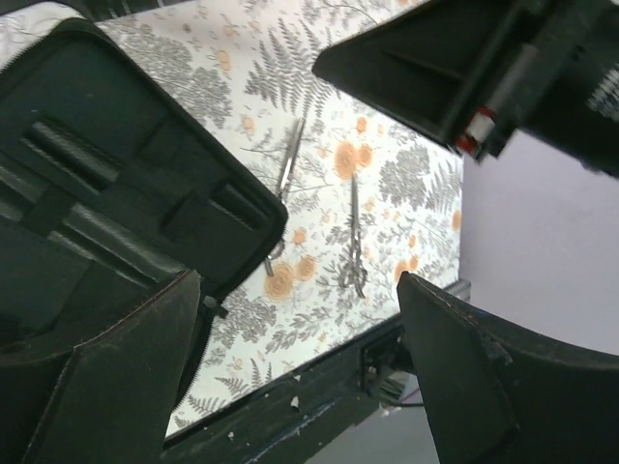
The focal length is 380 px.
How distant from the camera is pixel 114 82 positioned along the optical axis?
231 millimetres

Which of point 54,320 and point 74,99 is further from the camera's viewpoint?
point 54,320

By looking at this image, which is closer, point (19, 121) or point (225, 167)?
point (19, 121)

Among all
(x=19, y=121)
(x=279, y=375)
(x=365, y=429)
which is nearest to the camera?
(x=19, y=121)

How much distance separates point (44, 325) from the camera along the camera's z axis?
0.24 m

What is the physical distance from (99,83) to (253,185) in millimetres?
129

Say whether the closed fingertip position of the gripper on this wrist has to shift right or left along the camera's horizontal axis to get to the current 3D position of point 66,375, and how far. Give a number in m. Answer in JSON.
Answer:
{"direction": "left", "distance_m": 0.041}

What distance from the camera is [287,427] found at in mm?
439

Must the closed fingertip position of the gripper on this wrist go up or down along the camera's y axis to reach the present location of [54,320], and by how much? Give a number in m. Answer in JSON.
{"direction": "down", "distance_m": 0.038}

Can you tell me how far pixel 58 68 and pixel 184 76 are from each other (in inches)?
4.15

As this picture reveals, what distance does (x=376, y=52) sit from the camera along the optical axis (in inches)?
6.90

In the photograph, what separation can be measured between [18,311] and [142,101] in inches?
6.03

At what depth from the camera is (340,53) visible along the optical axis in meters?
0.18

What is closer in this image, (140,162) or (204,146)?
(140,162)

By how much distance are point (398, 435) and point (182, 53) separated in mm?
655

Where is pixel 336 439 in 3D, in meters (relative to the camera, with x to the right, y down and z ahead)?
(0.046, 0.276, 0.510)

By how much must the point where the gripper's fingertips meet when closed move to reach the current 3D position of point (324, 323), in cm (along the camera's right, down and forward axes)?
(2.9, 9.0, 31.7)

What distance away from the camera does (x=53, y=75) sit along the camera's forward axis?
0.21 metres

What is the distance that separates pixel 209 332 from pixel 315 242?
16.6cm

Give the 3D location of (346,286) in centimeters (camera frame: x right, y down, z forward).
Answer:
(5.8, 6.6, 49.0)

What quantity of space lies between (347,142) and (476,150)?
314 mm

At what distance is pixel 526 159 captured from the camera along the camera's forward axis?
680mm

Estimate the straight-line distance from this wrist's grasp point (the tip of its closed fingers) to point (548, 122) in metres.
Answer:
0.12

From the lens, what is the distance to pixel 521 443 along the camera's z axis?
2.76 inches

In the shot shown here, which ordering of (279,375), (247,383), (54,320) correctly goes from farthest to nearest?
1. (279,375)
2. (247,383)
3. (54,320)

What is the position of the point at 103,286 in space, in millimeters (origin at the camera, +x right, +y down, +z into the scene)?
(-141, 36, 267)

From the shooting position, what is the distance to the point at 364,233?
1.670 feet
